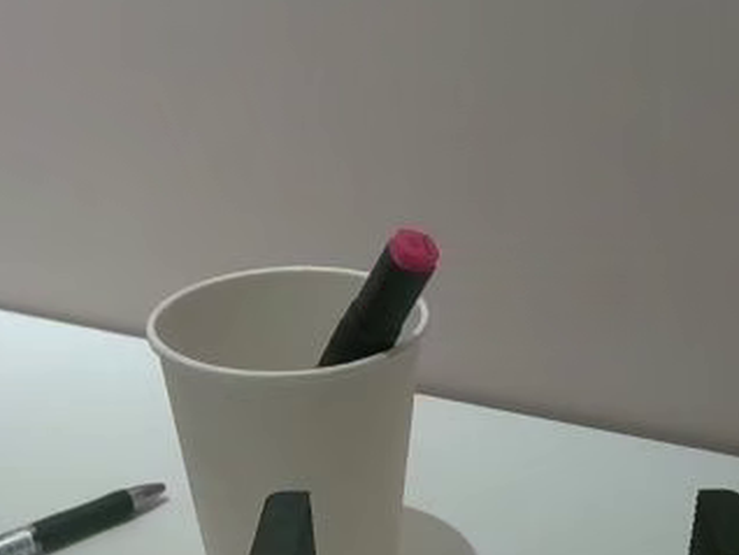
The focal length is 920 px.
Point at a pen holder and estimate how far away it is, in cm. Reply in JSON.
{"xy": [268, 421], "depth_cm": 26.2}
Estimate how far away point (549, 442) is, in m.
0.442
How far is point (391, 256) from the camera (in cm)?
25.2
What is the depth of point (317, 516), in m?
0.284
